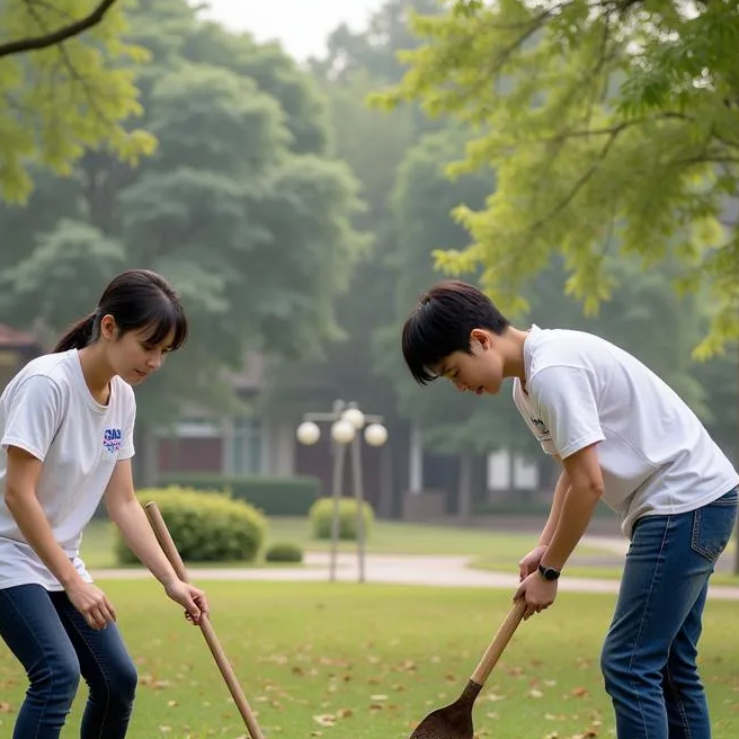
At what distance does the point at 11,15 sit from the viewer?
20048 millimetres

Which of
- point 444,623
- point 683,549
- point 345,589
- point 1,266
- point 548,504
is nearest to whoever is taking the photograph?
point 683,549

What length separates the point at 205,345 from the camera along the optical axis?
45600mm

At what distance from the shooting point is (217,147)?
148 feet

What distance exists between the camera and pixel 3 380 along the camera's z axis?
157 ft

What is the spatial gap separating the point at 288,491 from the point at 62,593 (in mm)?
45167

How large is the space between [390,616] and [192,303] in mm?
28223

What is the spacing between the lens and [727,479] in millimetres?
4965

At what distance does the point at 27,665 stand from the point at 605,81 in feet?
52.3

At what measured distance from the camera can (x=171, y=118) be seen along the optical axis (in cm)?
4504

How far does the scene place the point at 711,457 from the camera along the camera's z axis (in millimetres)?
4994

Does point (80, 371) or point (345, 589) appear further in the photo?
point (345, 589)

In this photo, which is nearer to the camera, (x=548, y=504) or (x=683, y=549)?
(x=683, y=549)

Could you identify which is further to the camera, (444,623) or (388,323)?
(388,323)

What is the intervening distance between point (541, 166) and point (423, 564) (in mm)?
11584

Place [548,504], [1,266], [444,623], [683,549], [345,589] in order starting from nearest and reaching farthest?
[683,549] → [444,623] → [345,589] → [1,266] → [548,504]

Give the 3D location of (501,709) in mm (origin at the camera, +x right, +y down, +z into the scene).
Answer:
(774, 1983, 9373)

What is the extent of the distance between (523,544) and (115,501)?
34832 mm

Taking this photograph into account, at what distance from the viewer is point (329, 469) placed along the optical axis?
2256 inches

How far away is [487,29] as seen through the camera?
1937 centimetres

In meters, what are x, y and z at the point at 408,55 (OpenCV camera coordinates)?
(0.47, -3.80, 19.77)

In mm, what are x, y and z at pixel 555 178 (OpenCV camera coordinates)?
(2291, -2344, 20017)

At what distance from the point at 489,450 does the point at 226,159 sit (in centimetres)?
1284
